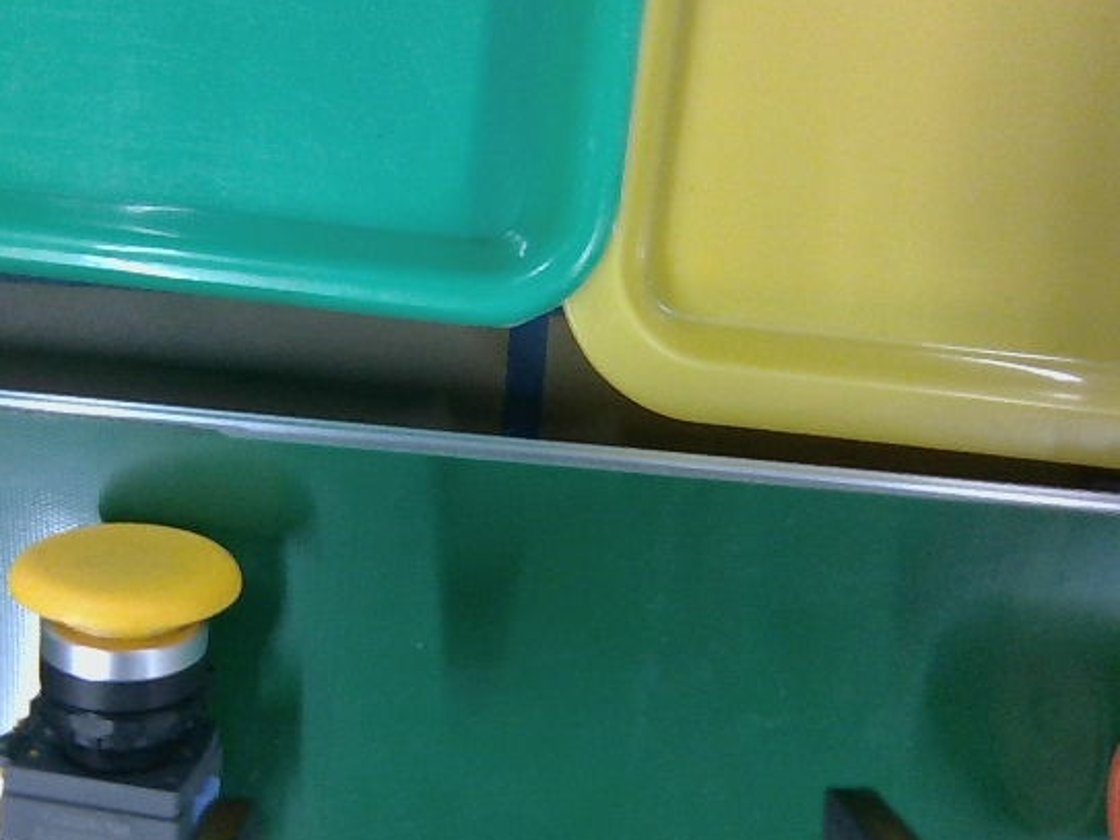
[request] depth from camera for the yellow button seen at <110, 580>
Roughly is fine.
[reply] Its depth is about 0.17 m.
